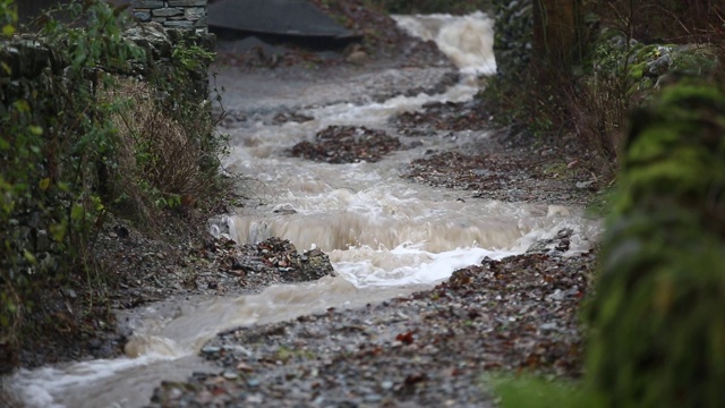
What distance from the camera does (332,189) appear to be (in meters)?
20.6

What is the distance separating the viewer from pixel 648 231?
6199 mm

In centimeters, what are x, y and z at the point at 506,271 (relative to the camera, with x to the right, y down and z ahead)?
(101, 47, 1398)

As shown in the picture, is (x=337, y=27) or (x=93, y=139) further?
(x=337, y=27)

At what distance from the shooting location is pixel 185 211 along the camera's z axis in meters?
16.6

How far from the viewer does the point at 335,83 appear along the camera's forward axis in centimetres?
3491

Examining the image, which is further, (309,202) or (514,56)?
(514,56)

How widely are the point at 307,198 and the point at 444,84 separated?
48.5ft

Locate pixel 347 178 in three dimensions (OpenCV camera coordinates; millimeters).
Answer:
(-165, -276, 21734)

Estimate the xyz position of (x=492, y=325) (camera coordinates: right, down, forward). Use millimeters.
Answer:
(708, 664, 10961)

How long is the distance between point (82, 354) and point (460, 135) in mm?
14904

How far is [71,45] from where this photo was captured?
1227 cm

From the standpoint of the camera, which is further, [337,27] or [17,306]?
[337,27]

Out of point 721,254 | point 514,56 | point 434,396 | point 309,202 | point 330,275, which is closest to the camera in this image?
point 721,254

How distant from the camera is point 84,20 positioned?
88.5 ft

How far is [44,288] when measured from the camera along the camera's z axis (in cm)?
1196

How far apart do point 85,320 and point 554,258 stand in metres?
3.80

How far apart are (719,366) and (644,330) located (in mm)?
462

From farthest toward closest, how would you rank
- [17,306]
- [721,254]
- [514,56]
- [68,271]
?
1. [514,56]
2. [68,271]
3. [17,306]
4. [721,254]

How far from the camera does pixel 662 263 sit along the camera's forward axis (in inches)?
234

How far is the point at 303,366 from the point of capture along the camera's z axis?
34.1 ft

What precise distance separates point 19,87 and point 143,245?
11.6 feet

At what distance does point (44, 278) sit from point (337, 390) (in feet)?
10.1
